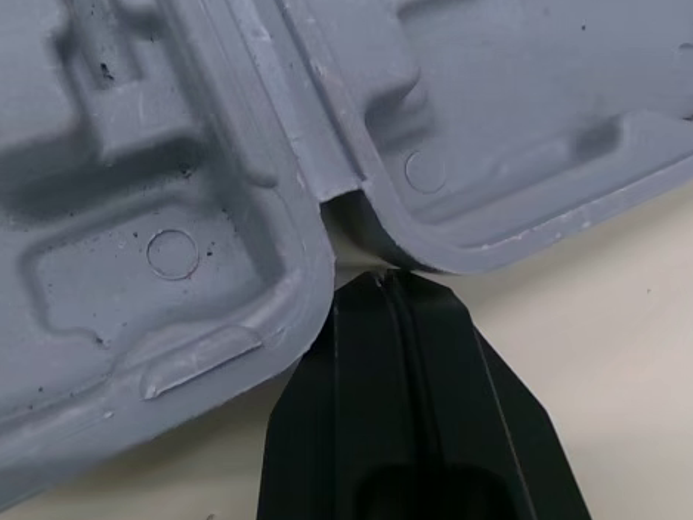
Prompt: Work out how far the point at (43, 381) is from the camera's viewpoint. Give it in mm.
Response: 83 mm

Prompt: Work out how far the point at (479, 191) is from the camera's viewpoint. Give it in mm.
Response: 103 mm

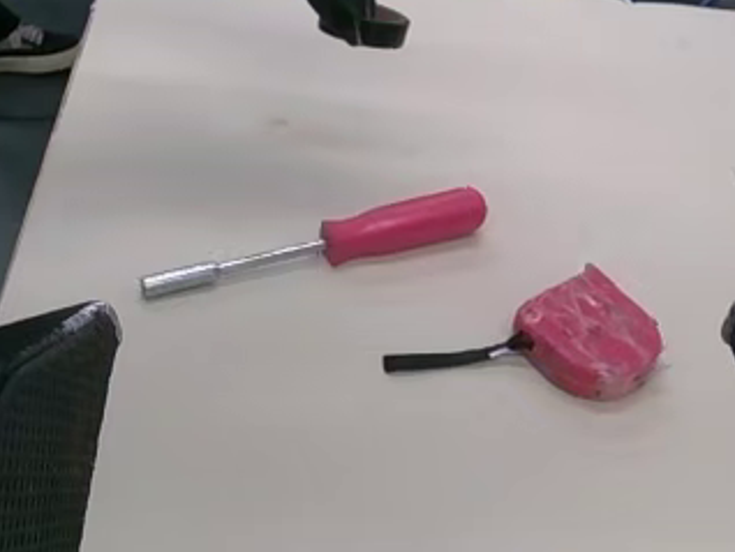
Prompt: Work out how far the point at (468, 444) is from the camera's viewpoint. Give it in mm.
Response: 363 mm

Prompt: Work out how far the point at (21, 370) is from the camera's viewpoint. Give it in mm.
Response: 76 mm

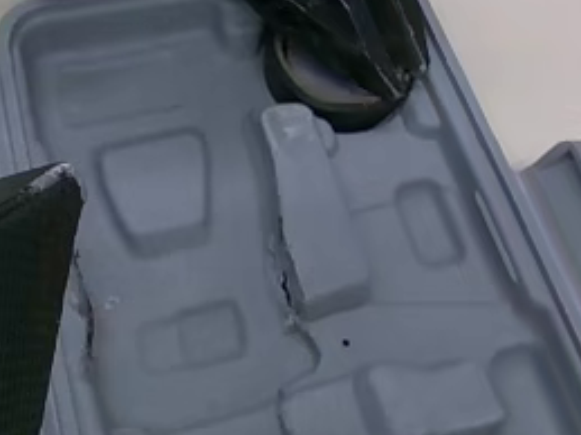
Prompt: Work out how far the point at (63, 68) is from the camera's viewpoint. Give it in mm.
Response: 235 mm

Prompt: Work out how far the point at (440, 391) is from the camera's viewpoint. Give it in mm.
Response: 201 mm

